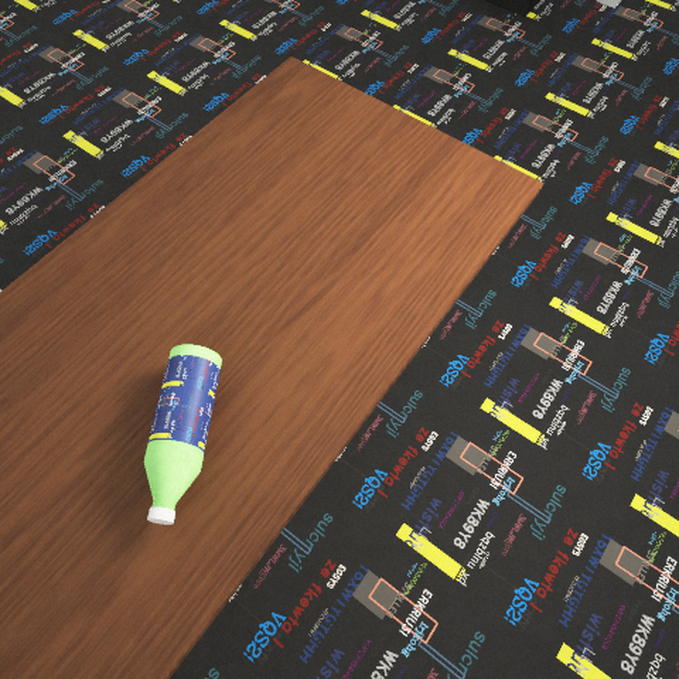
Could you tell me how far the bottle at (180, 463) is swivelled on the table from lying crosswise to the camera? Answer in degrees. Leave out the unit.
86

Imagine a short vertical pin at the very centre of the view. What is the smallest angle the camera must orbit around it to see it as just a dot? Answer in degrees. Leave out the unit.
29

